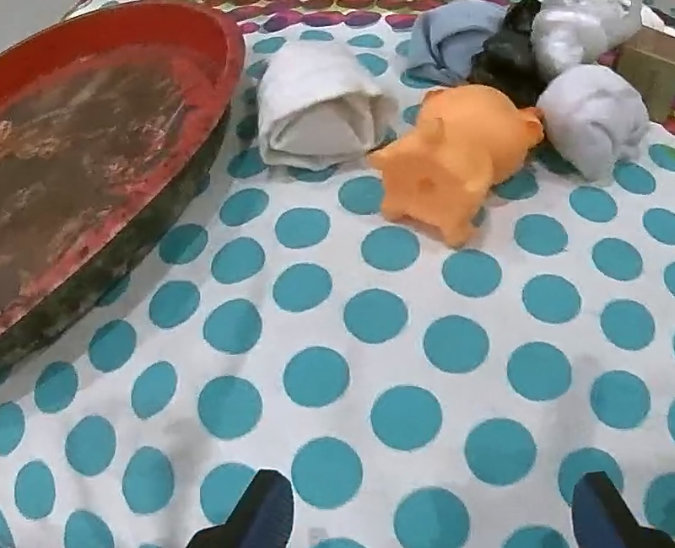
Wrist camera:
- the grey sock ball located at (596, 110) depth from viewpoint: 20 centimetres
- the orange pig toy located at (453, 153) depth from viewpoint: 19 centimetres
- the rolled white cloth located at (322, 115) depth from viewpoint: 23 centimetres
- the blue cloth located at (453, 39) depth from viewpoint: 27 centimetres
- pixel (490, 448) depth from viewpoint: 16 centimetres
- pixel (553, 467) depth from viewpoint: 15 centimetres
